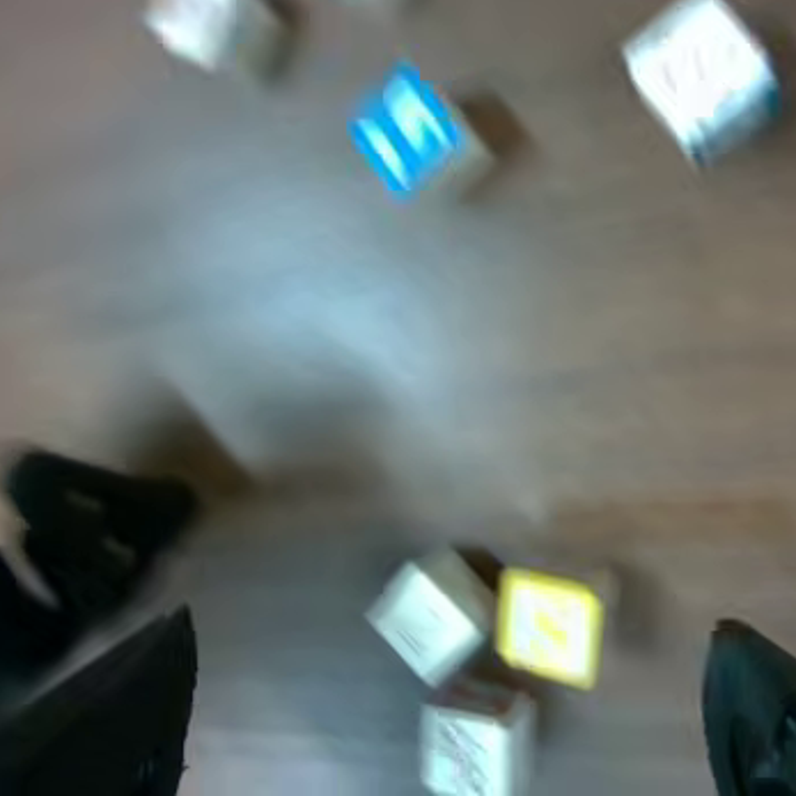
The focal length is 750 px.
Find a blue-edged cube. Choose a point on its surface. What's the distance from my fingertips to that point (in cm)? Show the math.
Where the fingertips would meet: pixel (448, 654), depth ~ 9.5 cm
Blue-edged cube: pixel (418, 143), depth ~ 24.8 cm
Ahead = object depth - fingertip depth = 24.8 - 9.5 = 15.3 cm
Right of the fingertips ~ -1.0 cm
Down from the fingertips ~ -11.4 cm
Distance = sqrt(ahead**2 + right**2 + down**2) = sqrt(15.3**2 + (-1.0)**2 + (-11.4)**2) = 19.1 cm
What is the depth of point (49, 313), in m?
0.36
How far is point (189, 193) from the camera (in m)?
0.33
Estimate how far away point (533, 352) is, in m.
0.27
